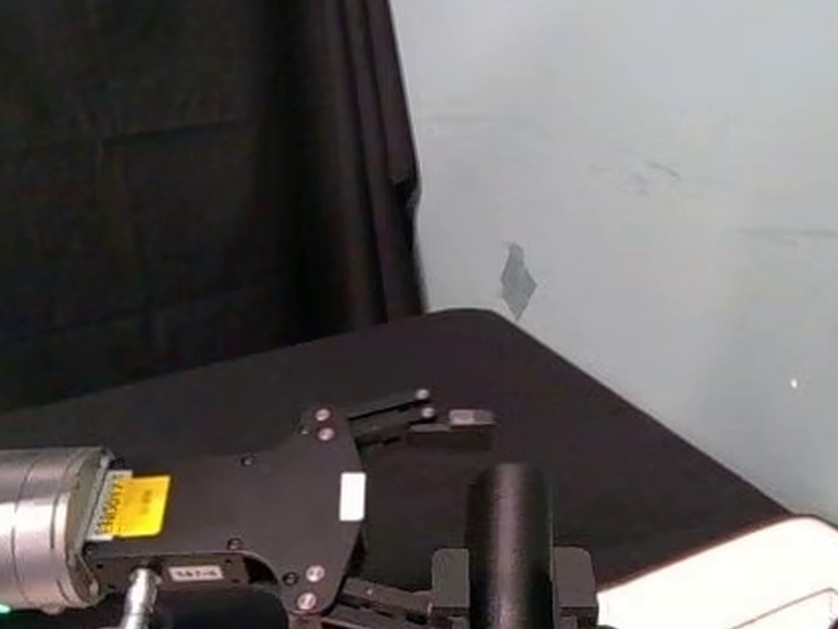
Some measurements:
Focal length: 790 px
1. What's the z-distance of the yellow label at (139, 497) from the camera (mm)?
282 mm.
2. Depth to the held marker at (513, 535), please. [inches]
6.0 in.
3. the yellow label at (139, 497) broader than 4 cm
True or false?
False.
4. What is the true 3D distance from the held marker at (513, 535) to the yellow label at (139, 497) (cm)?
18.4 cm.
